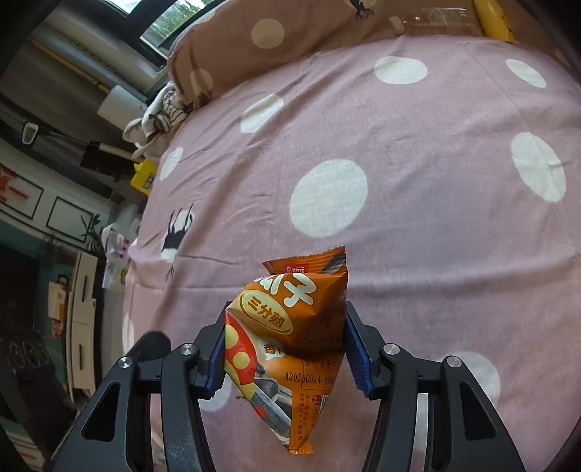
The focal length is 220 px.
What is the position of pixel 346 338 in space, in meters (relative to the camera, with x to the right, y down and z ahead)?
(0.027, 0.041, 0.095)

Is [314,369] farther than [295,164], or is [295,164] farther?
[295,164]

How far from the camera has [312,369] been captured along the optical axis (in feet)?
0.284

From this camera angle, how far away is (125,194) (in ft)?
4.122

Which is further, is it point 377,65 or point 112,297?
point 112,297

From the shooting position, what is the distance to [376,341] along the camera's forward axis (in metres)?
0.082

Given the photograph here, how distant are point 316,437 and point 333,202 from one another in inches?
7.07

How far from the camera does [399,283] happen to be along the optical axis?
0.427 ft

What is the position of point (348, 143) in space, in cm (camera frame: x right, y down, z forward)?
(5.4, -9.5, 18.2)

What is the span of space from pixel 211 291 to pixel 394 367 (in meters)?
0.180

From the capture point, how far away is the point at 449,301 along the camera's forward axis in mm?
109

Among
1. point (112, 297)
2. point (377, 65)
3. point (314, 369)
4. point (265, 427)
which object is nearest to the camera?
point (314, 369)

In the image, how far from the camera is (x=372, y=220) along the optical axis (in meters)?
0.153

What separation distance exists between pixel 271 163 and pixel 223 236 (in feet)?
0.298

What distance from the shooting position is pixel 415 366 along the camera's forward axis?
0.211ft

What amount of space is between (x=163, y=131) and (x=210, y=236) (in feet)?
1.408

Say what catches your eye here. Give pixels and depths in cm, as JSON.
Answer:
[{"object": "pink bed", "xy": [417, 225], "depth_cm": 13.4}, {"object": "orange snack bag", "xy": [291, 338], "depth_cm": 8.7}]

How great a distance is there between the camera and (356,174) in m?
0.170
